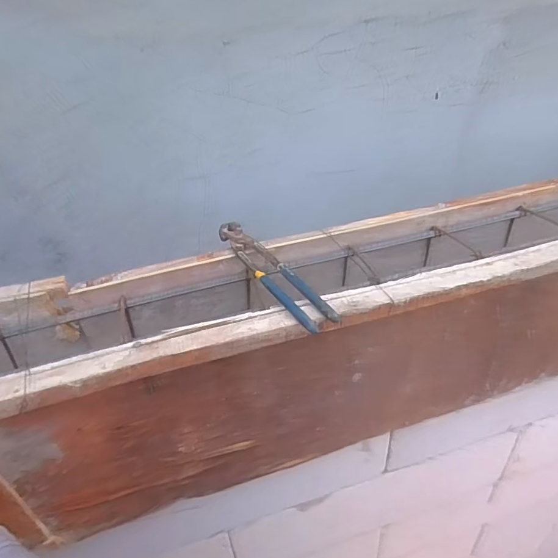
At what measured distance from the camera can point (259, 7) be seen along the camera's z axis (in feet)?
3.328

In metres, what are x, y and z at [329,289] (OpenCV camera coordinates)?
(0.075, 0.015, 0.632)

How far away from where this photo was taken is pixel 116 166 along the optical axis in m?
1.112

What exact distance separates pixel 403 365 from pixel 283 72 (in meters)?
0.868

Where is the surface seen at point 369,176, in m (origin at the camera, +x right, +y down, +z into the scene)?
(0.287, -0.324, 1.336)

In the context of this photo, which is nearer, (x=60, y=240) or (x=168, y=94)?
(x=168, y=94)

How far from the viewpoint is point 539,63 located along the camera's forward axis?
1370 mm

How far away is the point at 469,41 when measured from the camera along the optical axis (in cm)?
126.2

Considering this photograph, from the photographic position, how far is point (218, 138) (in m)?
1.175

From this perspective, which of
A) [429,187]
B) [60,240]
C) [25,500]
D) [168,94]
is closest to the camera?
[25,500]

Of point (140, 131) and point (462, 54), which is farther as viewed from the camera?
point (462, 54)

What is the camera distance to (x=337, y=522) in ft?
2.744

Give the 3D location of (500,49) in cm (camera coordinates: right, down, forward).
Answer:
(68.4, -70.8, 130.0)

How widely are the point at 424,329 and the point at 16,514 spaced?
55.7 centimetres

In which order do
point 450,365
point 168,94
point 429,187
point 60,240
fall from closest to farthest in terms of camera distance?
point 450,365 → point 168,94 → point 60,240 → point 429,187

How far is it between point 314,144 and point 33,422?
40.65 inches

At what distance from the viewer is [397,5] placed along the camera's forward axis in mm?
1113

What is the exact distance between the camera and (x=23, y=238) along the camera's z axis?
115.3cm

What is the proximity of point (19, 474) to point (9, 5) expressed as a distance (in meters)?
0.952

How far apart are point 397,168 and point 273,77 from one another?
49.6cm

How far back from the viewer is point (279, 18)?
3.411ft

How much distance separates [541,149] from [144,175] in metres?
1.389

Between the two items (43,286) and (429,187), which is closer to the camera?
(43,286)
